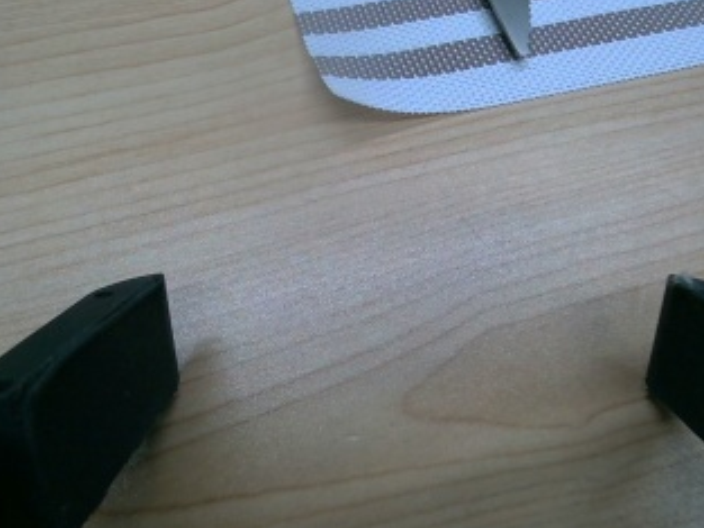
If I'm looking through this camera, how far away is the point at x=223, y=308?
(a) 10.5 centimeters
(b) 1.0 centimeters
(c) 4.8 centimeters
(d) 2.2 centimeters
a

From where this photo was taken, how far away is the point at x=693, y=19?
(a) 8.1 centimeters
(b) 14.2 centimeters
b

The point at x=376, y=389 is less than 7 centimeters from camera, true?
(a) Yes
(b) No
b

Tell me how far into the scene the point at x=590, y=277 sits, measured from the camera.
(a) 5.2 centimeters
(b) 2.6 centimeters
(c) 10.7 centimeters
c

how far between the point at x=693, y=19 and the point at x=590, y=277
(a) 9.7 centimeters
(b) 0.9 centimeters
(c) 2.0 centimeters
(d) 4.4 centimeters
a

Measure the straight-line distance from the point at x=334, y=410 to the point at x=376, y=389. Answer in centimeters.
0.9 centimeters.

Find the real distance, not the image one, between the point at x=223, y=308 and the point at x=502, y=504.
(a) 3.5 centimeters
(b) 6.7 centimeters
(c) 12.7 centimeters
b

